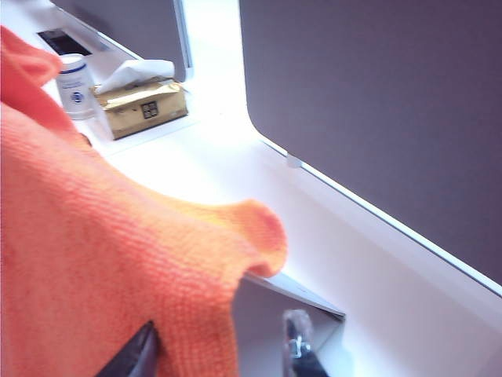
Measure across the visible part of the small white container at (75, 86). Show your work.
Real span ≈ 11.0 cm
Opposite edges: (71, 54), (78, 120)
Span in the image = sqrt((78 - 71)^2 + (120 - 54)^2) = 66 px
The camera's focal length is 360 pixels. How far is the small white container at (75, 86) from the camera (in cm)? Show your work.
Distance = focal length * real span / span in the image = 360 * 11.0 / 66 = 60.0 cm
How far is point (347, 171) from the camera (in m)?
0.402
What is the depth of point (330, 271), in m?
0.356
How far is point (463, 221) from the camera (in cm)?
30.8
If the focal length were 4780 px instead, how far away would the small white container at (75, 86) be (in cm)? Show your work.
Distance = focal length * real span / span in the image = 4780 * 11.0 / 66 = 796.7 cm
